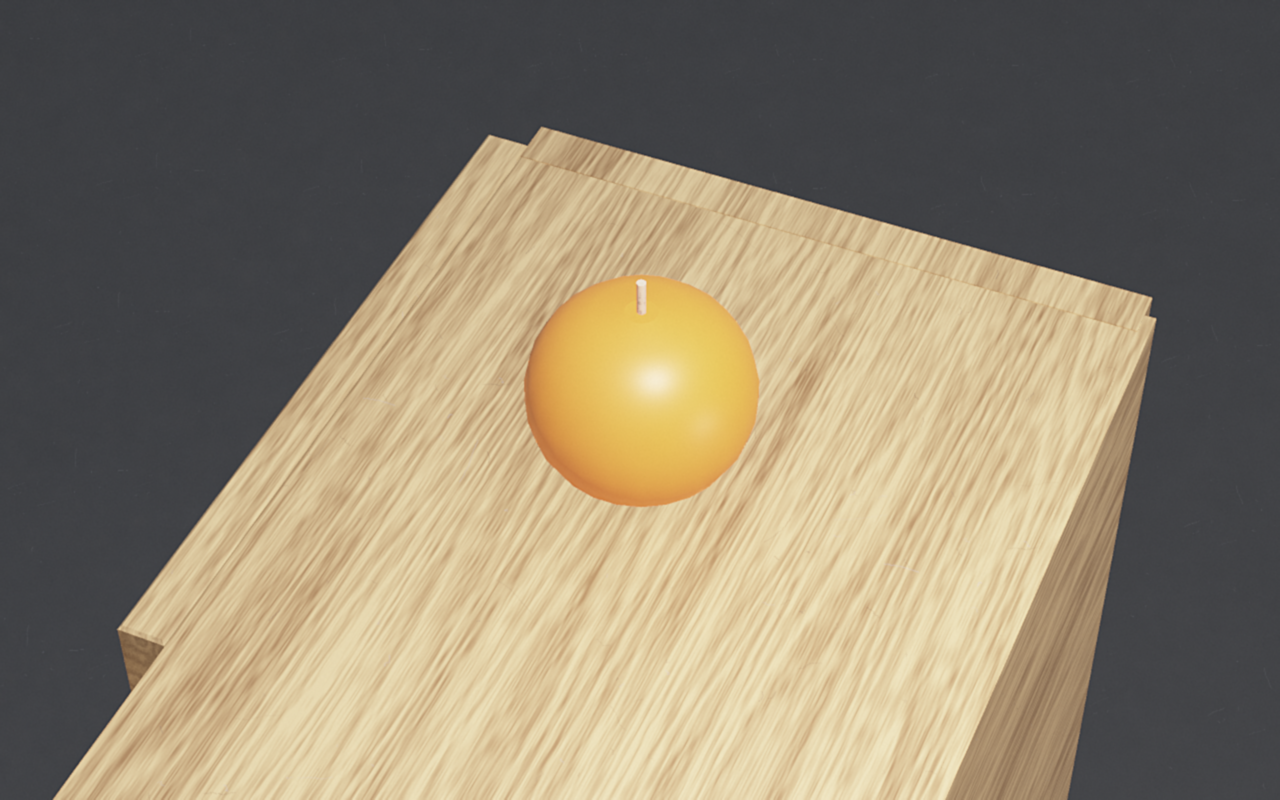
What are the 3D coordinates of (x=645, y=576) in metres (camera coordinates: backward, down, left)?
(-0.709, 0.047, -0.001)

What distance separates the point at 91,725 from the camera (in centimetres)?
217.3

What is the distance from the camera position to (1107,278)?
2.552m

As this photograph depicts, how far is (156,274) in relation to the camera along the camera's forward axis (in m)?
2.559

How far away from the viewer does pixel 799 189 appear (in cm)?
264.6

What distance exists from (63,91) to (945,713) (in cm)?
222.6

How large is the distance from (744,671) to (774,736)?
0.022 m

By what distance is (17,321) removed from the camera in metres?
2.513

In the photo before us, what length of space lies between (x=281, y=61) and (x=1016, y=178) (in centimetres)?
77.7

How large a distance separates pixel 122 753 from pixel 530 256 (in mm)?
210

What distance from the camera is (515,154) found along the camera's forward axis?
833mm

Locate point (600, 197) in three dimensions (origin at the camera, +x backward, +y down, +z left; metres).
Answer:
(-0.818, -0.062, 0.012)

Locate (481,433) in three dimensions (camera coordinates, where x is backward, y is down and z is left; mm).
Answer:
(-747, 9, 45)

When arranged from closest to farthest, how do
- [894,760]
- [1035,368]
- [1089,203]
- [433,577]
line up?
[894,760] → [433,577] → [1035,368] → [1089,203]

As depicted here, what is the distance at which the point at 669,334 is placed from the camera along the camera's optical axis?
692 mm

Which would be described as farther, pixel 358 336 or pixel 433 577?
pixel 358 336

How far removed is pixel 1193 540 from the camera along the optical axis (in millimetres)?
2313

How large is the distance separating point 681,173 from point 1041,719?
0.656ft

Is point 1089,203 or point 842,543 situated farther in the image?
point 1089,203

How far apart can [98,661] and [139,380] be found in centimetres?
33.4

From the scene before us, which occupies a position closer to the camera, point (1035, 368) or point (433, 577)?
point (433, 577)

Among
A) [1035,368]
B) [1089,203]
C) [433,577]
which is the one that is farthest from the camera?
[1089,203]

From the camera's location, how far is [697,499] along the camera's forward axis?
0.729 m
